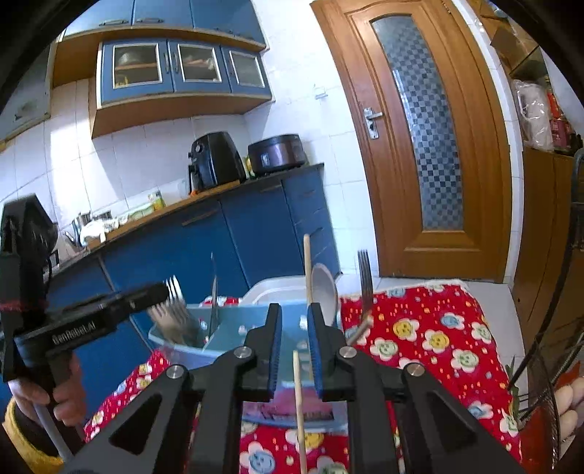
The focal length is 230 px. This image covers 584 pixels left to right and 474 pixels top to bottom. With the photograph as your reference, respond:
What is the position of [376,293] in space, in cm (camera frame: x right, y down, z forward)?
(14.3, 6.9, 36.0)

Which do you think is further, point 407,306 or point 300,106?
point 300,106

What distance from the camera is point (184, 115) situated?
103.2 cm

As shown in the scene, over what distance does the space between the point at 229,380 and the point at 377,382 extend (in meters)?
0.048

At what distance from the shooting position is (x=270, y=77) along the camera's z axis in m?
1.175

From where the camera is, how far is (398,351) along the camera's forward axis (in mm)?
256

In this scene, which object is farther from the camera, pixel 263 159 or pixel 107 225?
pixel 263 159

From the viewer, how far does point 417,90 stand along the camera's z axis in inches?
30.92

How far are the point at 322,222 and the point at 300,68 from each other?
1037mm

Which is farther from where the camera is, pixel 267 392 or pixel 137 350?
pixel 137 350

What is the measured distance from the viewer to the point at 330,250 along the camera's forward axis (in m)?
1.473

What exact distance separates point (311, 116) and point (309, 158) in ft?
0.924

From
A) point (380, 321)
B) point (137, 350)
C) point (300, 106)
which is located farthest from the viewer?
point (300, 106)

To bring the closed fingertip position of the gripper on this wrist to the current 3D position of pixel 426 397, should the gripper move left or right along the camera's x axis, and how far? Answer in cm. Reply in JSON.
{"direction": "right", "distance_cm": 4.2}

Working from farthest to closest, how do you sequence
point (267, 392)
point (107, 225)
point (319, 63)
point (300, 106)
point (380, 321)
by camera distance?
point (300, 106) > point (319, 63) > point (107, 225) > point (380, 321) > point (267, 392)

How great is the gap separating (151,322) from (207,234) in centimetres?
35.5

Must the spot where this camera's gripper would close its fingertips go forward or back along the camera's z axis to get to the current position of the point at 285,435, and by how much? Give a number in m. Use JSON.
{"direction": "forward", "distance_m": 0.047}

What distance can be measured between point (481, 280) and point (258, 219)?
1.327 meters

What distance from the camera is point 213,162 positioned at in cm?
91.6

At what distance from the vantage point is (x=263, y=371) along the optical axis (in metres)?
0.072

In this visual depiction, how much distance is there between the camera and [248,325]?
8.56 inches

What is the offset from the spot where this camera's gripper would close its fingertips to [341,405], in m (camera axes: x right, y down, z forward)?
(0.043, 0.102, 0.037)

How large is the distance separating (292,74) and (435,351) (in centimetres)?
155.4

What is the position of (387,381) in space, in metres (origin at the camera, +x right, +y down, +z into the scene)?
(0.034, 0.046, 0.065)

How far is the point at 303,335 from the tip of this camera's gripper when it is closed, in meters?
0.085

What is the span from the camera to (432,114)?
81.1 centimetres

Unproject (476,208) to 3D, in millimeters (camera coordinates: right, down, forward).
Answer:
(983, -243, 879)
